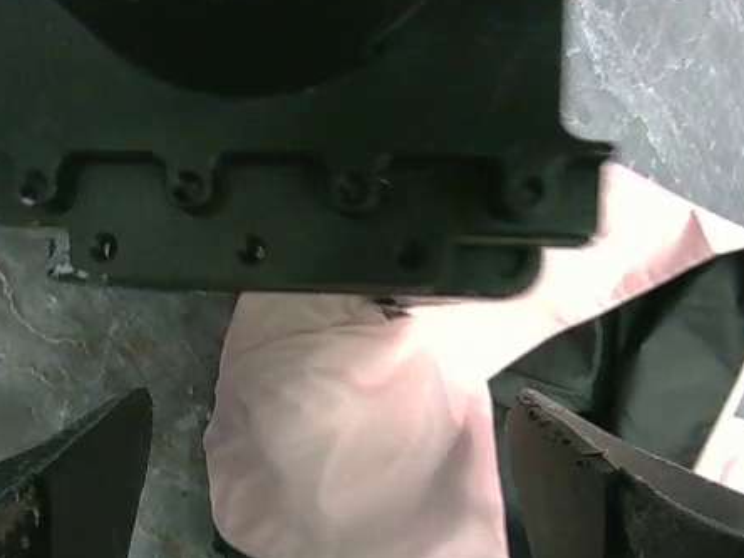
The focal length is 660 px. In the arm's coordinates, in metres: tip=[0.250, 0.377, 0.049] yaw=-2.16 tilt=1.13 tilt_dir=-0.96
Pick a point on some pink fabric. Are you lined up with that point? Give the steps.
Pink fabric: pixel (349, 436)
Going straight down, the gripper lands at: (328, 406)
Offset right in the image ≈ -0.005 m (measured in the arm's xy plane; from this camera angle, the point appears right of the landing spot)
Offset up in the image ≈ -0.006 m
Image right, in the arm's axes = (cos(yaw), sin(yaw)) = (cos(-2.16), sin(-2.16)) = (-0.556, -0.831)
Image up, in the arm's axes = (-sin(yaw), cos(yaw)) = (0.831, -0.556)
Move = offset right · image right + offset up · image up = -0.005 · (-0.556, -0.831) + (-0.006) · (0.831, -0.556) = (-0.002, 0.007) m
Goal = tip + move = (0.250, 0.377) + (-0.002, 0.007) = (0.248, 0.384) m
Length of the move = √((-0.002)² + 0.007²) = 0.007 m
Lined up (within 0.02 m)? 0.007 < 0.02, so yes
